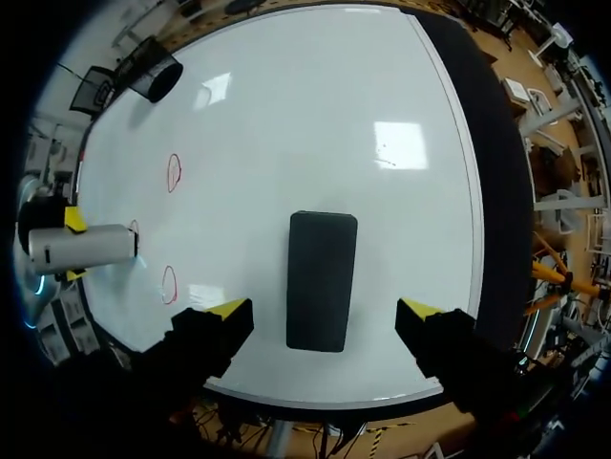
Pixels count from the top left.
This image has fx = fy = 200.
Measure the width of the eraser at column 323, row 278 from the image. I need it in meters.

I'd estimate 0.045 meters.

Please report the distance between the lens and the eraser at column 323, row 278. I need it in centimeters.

About 13.6 centimeters.

